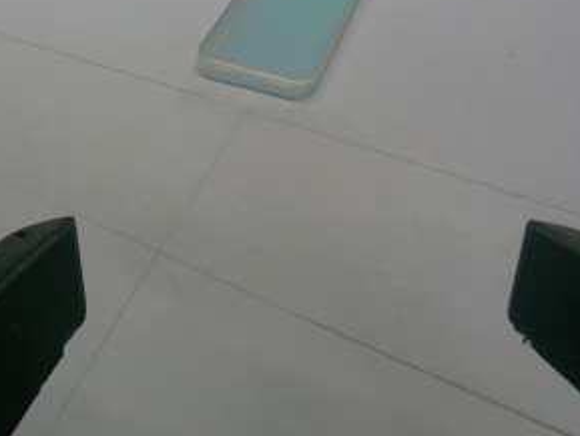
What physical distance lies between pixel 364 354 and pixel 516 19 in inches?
8.52

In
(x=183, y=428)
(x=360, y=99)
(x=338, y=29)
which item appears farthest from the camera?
(x=338, y=29)

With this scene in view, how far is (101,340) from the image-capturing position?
186mm

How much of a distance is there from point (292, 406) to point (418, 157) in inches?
5.18

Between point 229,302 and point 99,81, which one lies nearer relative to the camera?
point 229,302

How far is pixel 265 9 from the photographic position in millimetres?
279

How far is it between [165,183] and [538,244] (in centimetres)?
17.6

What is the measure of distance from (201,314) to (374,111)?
0.138 meters

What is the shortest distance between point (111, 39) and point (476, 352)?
0.272 m

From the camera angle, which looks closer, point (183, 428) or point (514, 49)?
point (183, 428)

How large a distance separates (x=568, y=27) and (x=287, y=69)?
161 millimetres

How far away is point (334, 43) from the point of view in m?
0.260

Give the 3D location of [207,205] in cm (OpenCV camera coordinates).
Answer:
(-4.1, -0.6, 21.5)

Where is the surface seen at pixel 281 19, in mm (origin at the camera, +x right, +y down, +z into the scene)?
(-5, -126, 274)

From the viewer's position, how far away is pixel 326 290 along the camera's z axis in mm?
194

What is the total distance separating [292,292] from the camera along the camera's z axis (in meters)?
0.194

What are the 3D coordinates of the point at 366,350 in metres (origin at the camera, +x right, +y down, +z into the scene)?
(0.031, 0.054, 0.182)

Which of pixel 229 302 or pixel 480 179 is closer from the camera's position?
pixel 229 302

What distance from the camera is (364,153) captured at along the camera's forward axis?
0.739 ft

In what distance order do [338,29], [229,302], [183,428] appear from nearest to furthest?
[183,428], [229,302], [338,29]

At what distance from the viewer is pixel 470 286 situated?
0.632ft

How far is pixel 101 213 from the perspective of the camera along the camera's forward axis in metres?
0.215

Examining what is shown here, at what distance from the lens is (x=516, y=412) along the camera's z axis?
0.561ft
